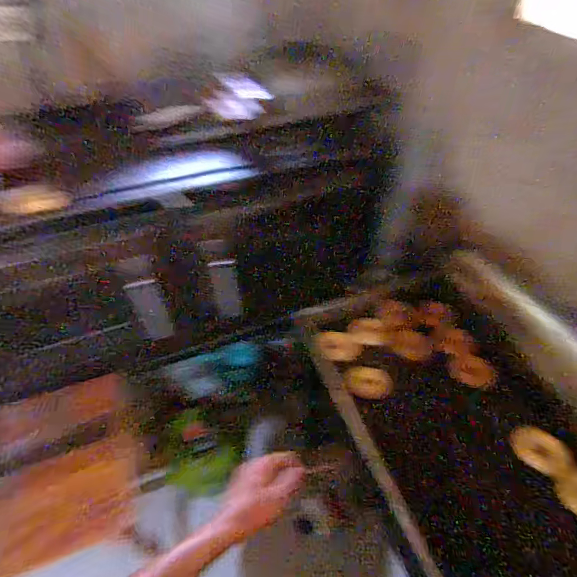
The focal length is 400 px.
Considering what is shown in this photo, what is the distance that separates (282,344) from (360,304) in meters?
0.233

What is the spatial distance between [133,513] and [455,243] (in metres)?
1.055

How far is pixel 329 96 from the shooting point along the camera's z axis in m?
1.048

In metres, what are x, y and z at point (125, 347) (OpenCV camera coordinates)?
(-0.401, 0.149, 1.041)

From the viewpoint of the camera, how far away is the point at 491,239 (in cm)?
75.7

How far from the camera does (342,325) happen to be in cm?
97.2

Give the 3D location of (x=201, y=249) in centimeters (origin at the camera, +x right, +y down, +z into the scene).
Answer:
(-21.3, -9.7, 103.4)

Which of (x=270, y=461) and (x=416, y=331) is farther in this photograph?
(x=270, y=461)

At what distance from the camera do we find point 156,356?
3.495ft

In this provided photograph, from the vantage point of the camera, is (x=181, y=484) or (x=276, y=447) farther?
(x=181, y=484)

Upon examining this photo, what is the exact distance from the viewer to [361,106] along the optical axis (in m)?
1.010

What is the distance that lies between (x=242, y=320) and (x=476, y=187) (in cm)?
64.7

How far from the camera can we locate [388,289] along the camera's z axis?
92.5cm

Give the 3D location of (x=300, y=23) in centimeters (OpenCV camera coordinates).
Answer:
(3.7, -67.2, 103.2)

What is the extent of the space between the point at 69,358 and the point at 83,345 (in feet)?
0.138

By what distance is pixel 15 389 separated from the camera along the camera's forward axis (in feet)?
3.254

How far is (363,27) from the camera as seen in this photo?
963mm

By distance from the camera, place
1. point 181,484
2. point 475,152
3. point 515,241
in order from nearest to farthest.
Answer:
point 515,241
point 475,152
point 181,484

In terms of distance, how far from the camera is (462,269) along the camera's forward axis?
2.627 ft

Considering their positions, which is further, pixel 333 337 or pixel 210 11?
pixel 210 11

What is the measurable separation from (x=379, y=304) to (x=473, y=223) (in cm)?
27.6

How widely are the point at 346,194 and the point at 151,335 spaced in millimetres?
611

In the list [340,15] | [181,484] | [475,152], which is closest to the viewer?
[475,152]
